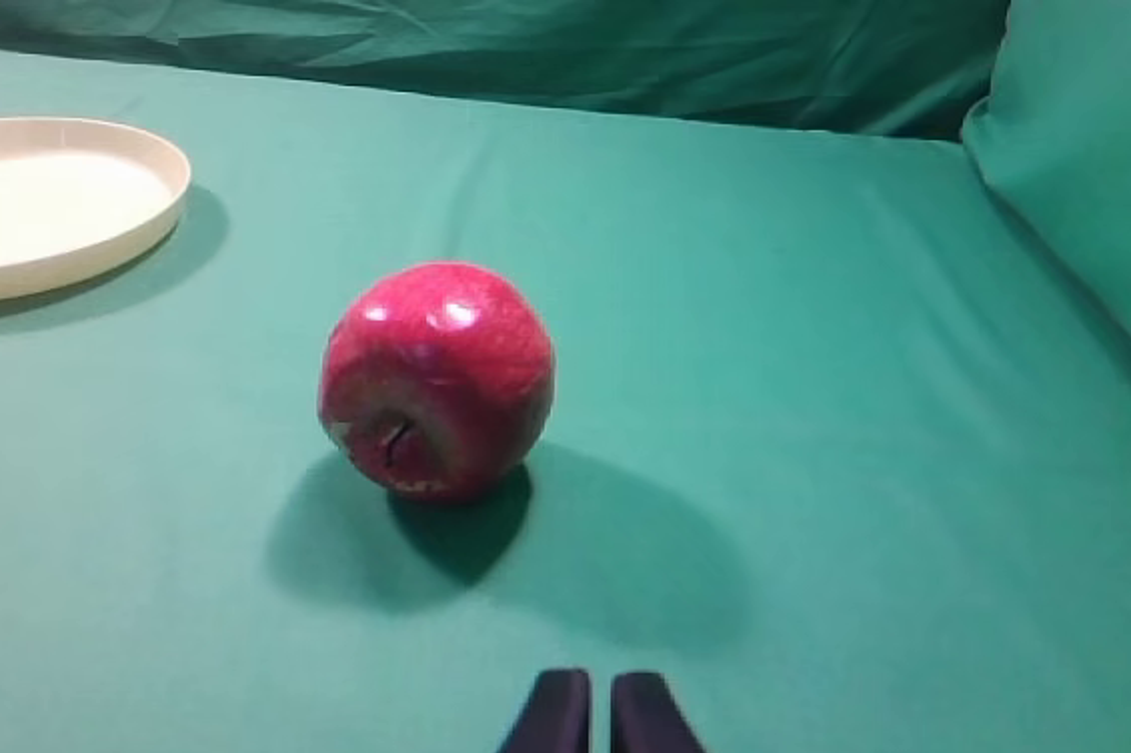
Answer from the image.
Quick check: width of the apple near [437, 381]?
3.1 in
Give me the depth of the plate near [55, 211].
19.7 in
